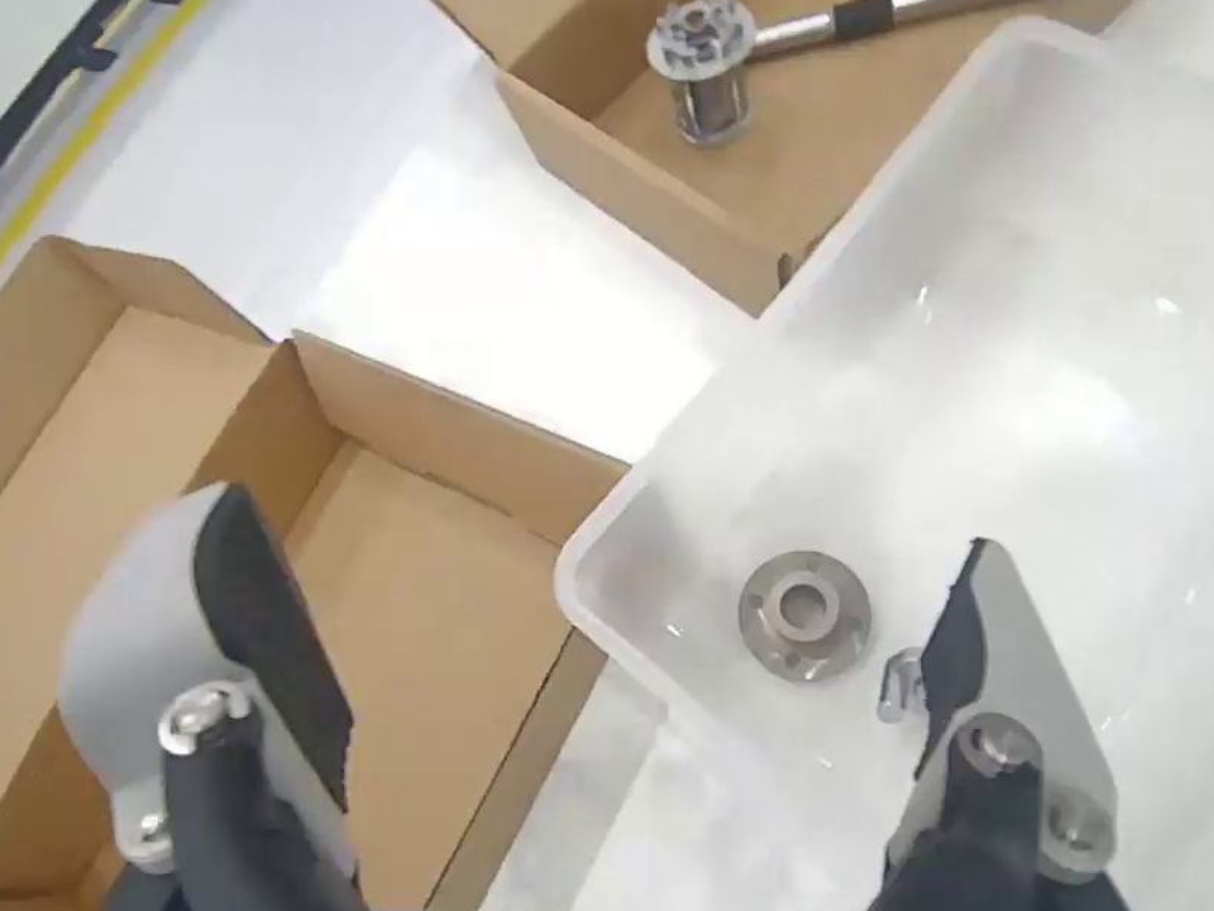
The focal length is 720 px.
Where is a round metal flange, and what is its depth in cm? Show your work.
Position in the image: (801, 608)
Edges: (775, 556), (834, 674)
Size in the image = √((834 - 775)² + (674 - 556)²) = 132 px
Physical size ≈ 5.5 cm
Distance = focal length × physical size / size in the image = 720 × 5.5 / 132 = 30.0 cm
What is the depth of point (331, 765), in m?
0.10
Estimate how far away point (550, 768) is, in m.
0.32
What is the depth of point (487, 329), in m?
0.41
